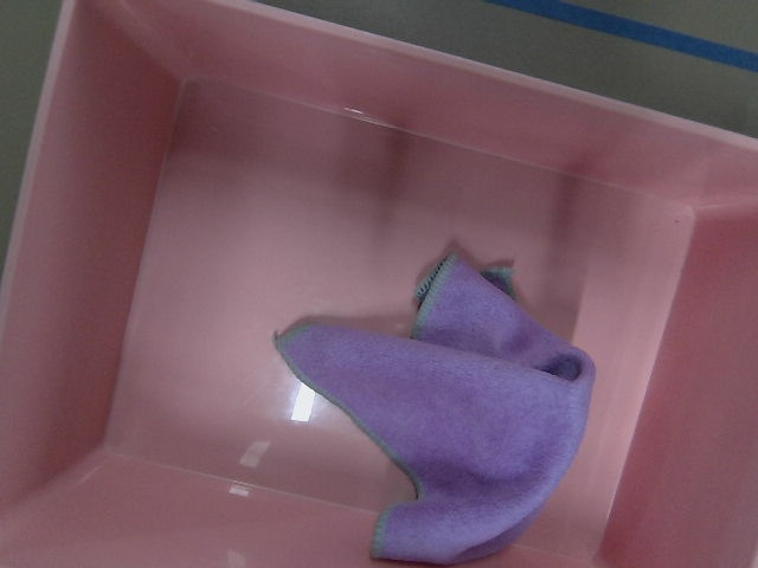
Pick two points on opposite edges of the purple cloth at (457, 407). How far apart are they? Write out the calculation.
Real size ≈ 13.1 cm
Edges: (417, 321), (518, 535)
Size in pixels = √((518 − 417)² + (535 − 321)²) = 237 px
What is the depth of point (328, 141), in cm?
30.5
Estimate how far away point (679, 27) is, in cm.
30.8
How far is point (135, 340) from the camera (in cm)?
31.0
